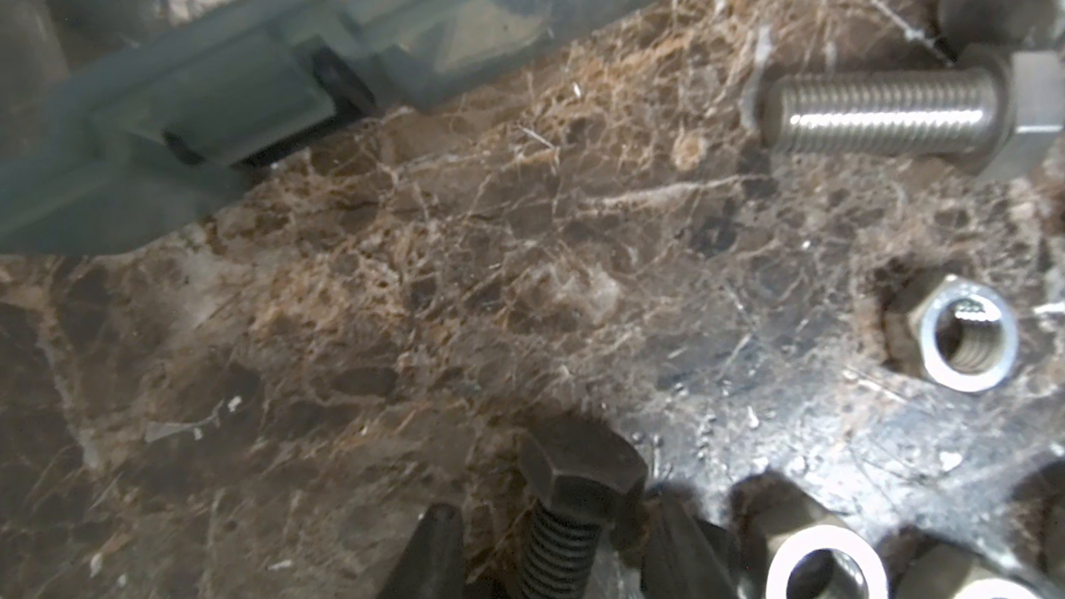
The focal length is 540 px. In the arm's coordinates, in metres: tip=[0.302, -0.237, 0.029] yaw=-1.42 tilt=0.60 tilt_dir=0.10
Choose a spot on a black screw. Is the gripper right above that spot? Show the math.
Black screw: at (584, 468)
Where the gripper would land: (553, 526)
Gap right in the image: about 0.005 m
Gap up in the image: about 0.011 m
Image right, in the arm's axes = (cos(yaw), sin(yaw)) = (cos(-1.42), sin(-1.42)) = (0.150, -0.989)
Image up, in the arm's axes = (-sin(yaw), cos(yaw)) = (0.989, 0.150)
Move = gap right * image right + gap up * image up = 0.005 * (0.150, -0.989) + 0.011 * (0.989, 0.150) = (0.012, -0.003) m
Goal = tip + move = (0.302, -0.237) + (0.012, -0.003) = (0.314, -0.240) m
Length of the move = sqrt(0.012^2 + (-0.003)^2) = 0.012 m
Lined up (within 0.02 m)? 0.012 < 0.02, so yes
